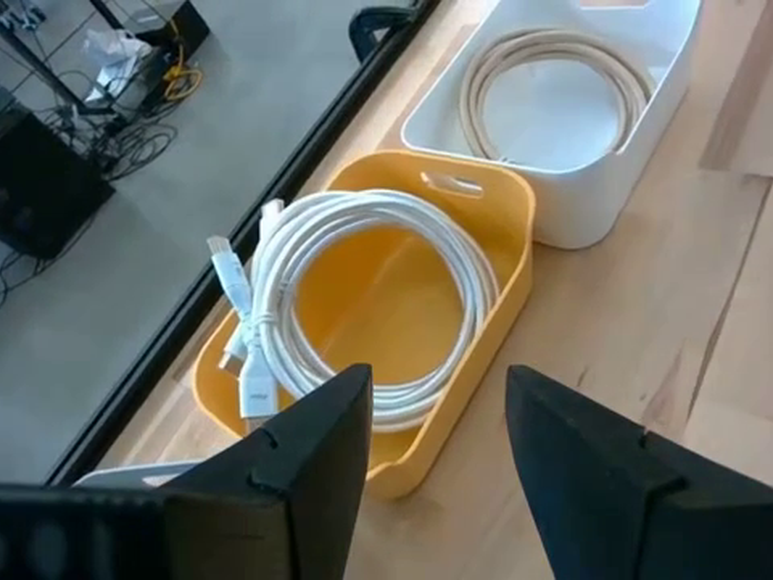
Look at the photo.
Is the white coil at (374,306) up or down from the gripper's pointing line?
down

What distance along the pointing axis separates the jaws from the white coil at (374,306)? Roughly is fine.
around 11 inches

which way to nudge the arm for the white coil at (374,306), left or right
left

